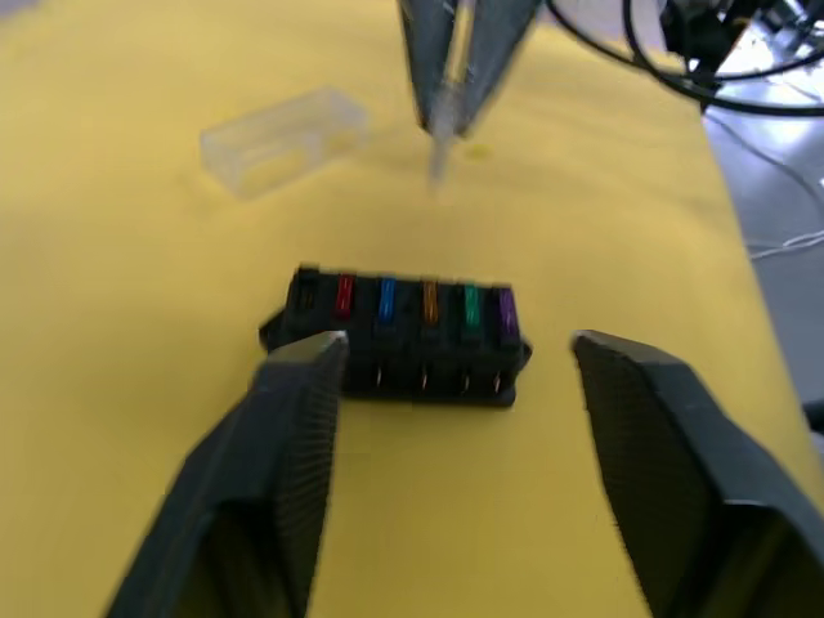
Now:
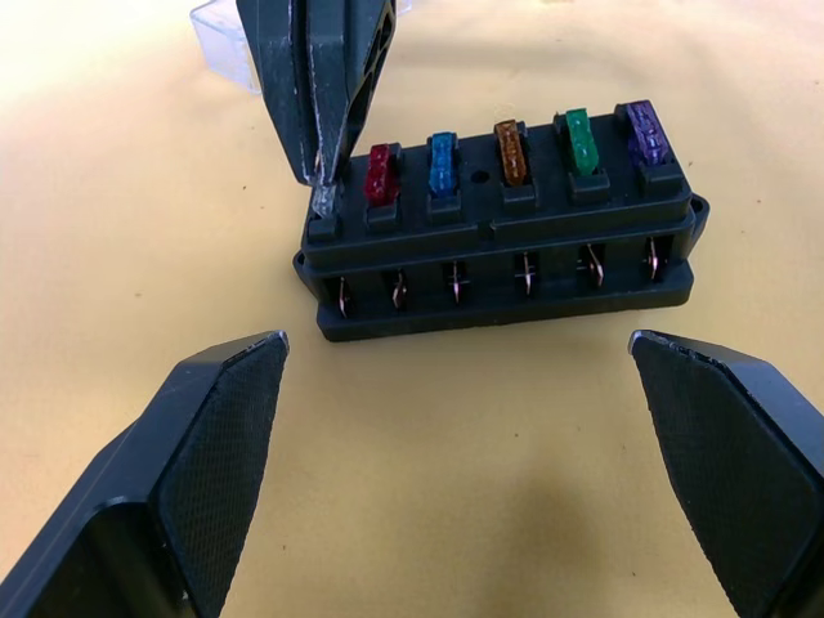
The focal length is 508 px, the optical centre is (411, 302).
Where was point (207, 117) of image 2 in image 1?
[203, 208]
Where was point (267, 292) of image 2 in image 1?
[235, 356]
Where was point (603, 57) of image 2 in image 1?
[497, 218]
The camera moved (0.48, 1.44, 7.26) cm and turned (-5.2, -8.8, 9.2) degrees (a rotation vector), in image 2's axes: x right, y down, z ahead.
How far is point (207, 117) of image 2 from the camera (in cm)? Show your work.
Same point in image 1: (203, 208)
Lens distortion: small
Corrected for the turn = (203, 208) rotated by (5.2, 8.8, -9.2) degrees = (271, 193)
Parallax in y = 193 - 117 = 76 px
Pixels from centre = 193 - 302 = -109 px
Depth = (focal length * move down - pixels from centre * move ahead) / parallax = (508 * 1.44 - (-109) * 7.26) / 76 = (731.52 - (-791.34)) / 76 = 1522.86 / 76 = 20.0 cm
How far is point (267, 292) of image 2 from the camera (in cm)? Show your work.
Same point in image 1: (235, 356)
Lens distortion: small
Corrected for the turn = (235, 356) rotated by (5.2, 8.8, -9.2) degrees = (326, 329)
Parallax in x = 326 - 267 = 59 px
Pixels from centre = 326 - 411 = -85 px
Depth = (focal length * move right - pixels from centre * move ahead) / parallax = (508 * 0.48 - (-85) * 7.26) / 59 = (243.84 - (-617.1)) / 59 = 860.94 / 59 = 14.6 cm
